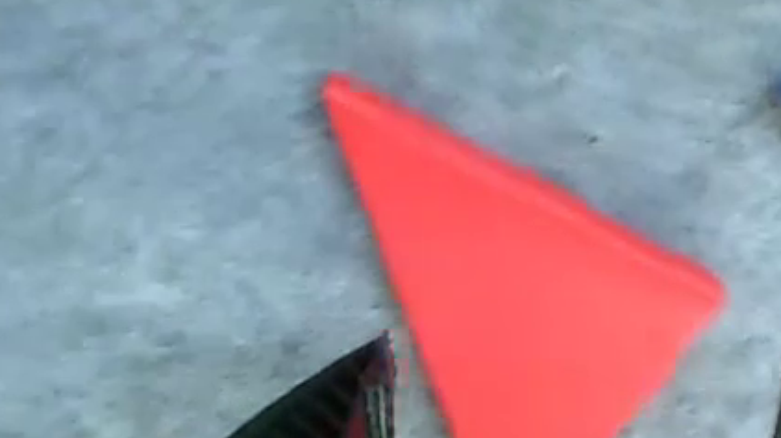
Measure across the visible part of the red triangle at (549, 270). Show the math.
True span: about 3.9 cm
Edge pixels: (411, 323), (639, 236)
Apparent span = sqrt((639 - 411)^2 + (323 - 236)^2) = 244 px
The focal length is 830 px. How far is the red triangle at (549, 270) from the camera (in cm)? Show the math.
Depth = focal length * true span / apparent span = 830 * 3.9 / 244 = 13.3 cm
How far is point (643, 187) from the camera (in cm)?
12.9
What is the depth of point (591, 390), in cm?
13.9
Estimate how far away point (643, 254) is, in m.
0.129
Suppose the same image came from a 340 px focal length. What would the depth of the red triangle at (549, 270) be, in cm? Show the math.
Depth = focal length * true span / apparent span = 340 * 3.9 / 244 = 5.4 cm
